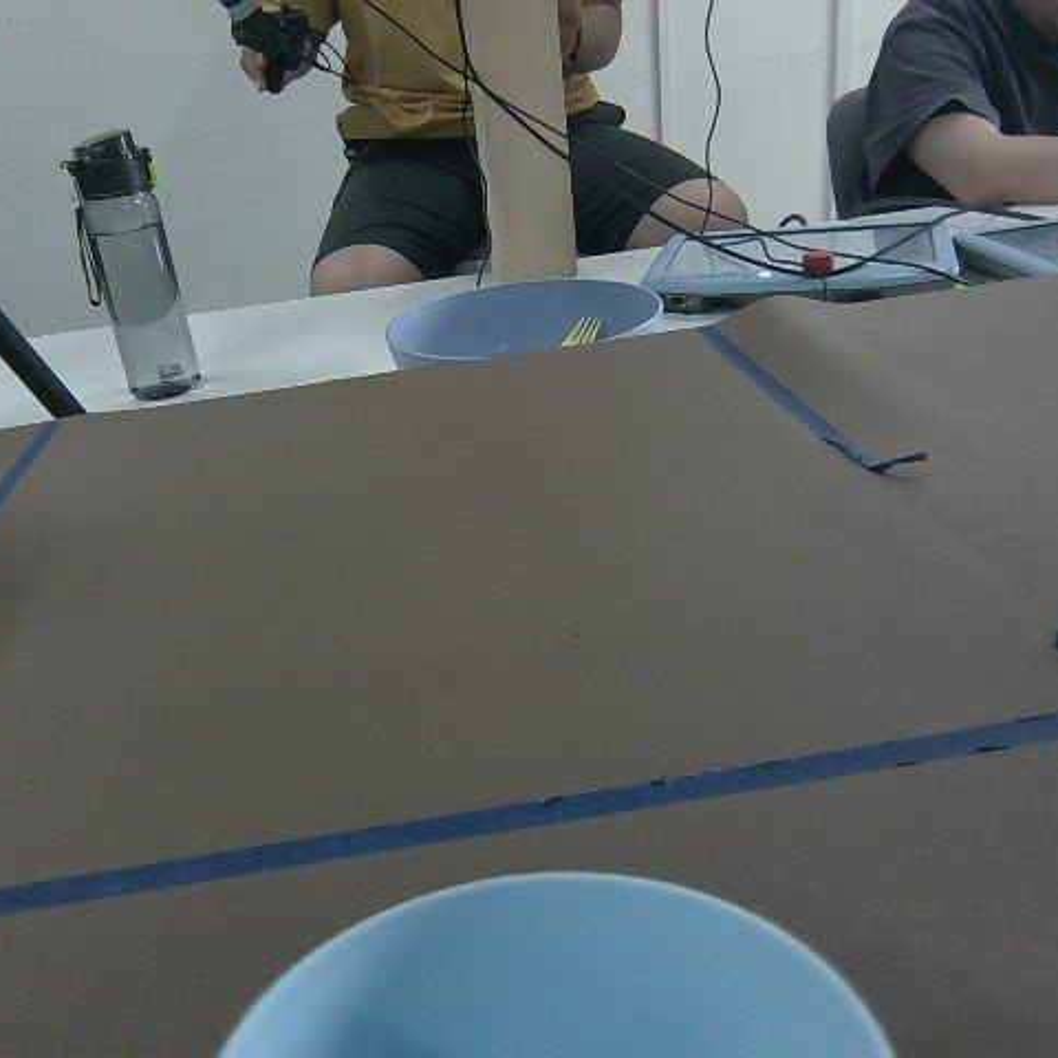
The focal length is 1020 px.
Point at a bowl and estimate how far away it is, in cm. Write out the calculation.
Position in the image: (510, 318)
Endpoints: (386, 338), (656, 295)
Size in pixels = sqrt((656 - 386)^2 + (338 - 295)^2) = 273 px
Real size: about 19.6 cm
Distance = focal length * real size / size in pixels = 1020 * 19.6 / 273 = 73.2 cm
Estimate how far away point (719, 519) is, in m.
0.413
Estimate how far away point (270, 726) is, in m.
0.326
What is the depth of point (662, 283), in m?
1.020
